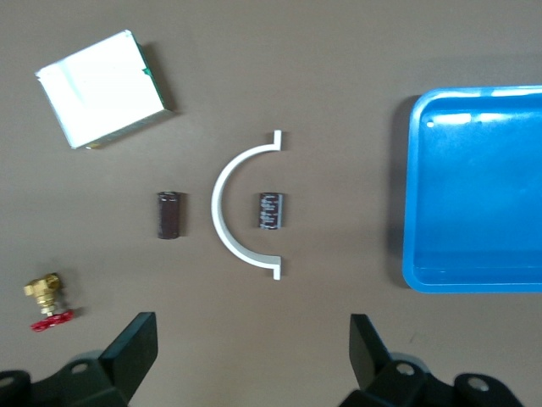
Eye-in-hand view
Quick one: left or right to line the gripper up with the dark brown electrolytic capacitor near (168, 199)? Format: JSON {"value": "left"}
Direction check: does moving the dark brown electrolytic capacitor to the white curved strip mean going left or right in the image? Format: JSON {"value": "right"}
Avoiding the dark brown electrolytic capacitor: gripper up or down in frame? Format: JSON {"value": "down"}
